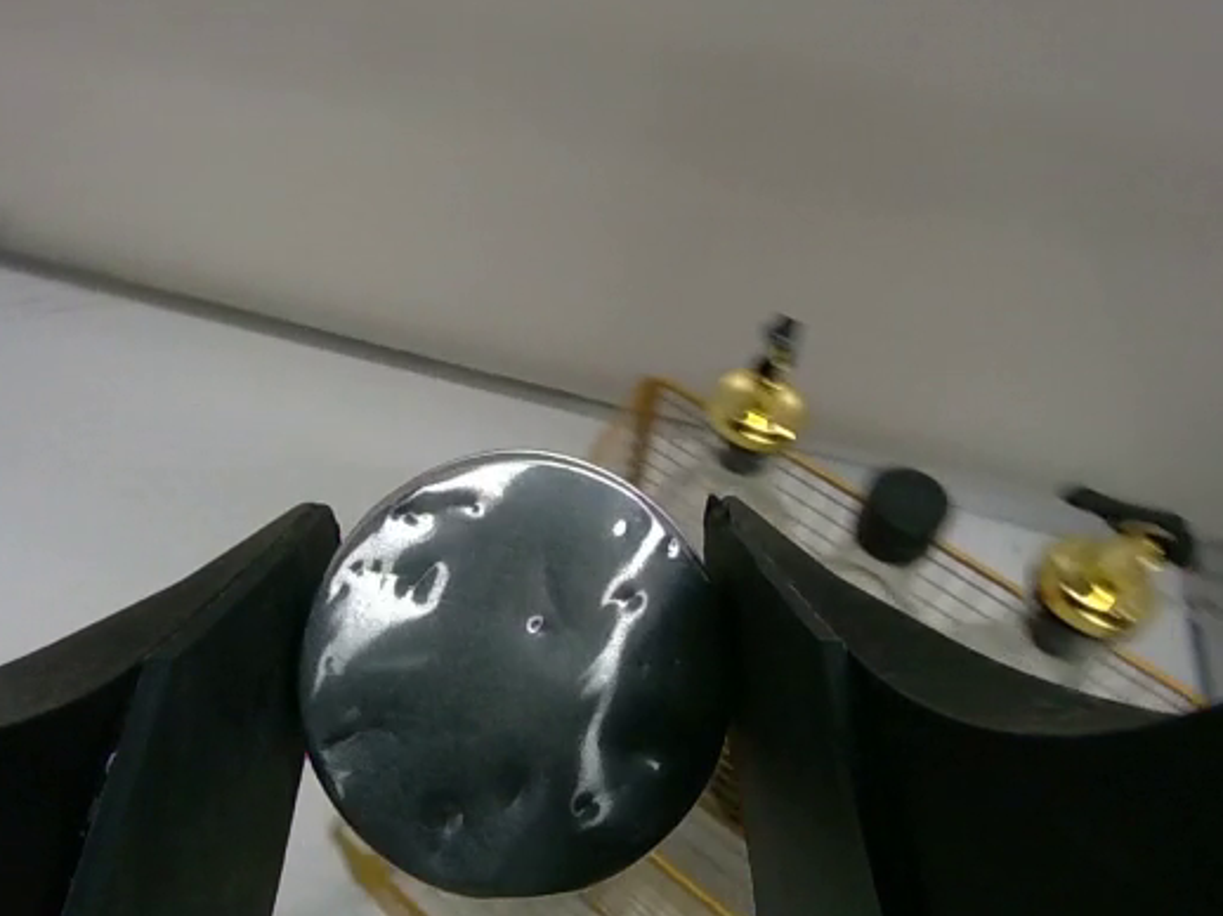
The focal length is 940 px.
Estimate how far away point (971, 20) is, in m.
0.47
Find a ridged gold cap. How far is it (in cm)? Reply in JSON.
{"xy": [756, 409], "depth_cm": 33.2}
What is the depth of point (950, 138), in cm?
52.2
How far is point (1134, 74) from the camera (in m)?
0.47
